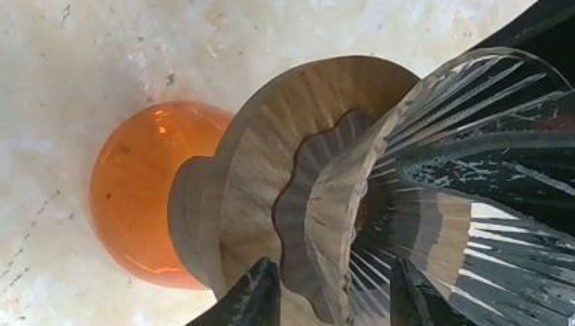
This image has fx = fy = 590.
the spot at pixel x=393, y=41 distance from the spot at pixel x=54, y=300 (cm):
24.2
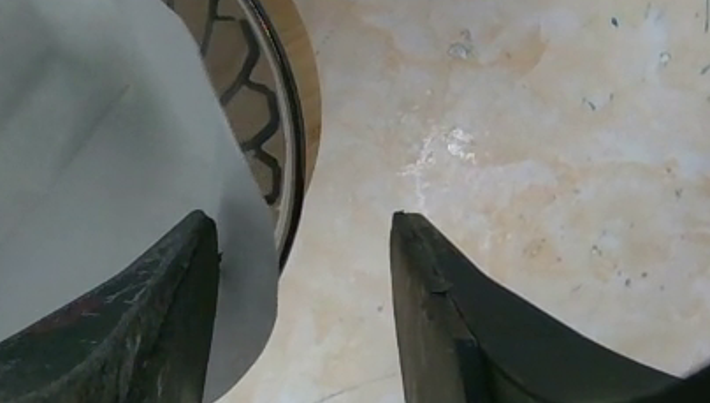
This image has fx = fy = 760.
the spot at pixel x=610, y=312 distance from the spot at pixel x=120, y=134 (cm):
24.3
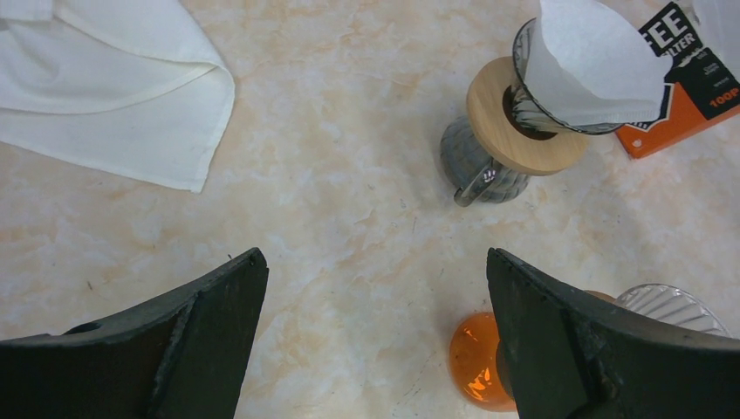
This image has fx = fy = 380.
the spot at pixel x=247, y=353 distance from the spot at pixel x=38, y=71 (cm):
38.4
